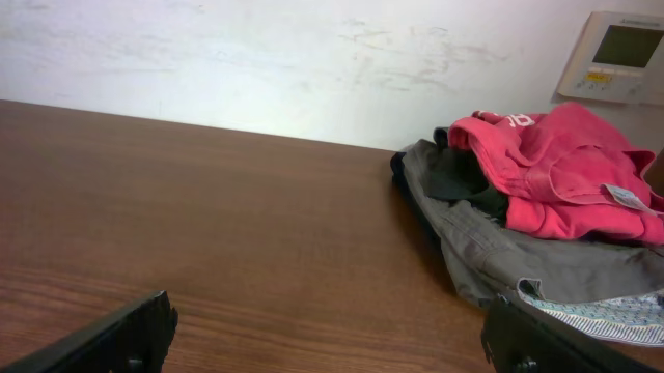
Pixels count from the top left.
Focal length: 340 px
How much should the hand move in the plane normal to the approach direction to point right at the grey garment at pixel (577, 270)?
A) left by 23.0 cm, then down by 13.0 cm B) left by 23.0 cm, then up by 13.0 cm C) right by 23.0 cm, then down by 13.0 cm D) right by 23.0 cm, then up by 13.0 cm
C)
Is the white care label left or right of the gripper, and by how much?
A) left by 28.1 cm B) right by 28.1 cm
B)
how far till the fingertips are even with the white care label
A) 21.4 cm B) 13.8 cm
A)
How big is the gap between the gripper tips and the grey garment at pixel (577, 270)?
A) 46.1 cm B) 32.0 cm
B)
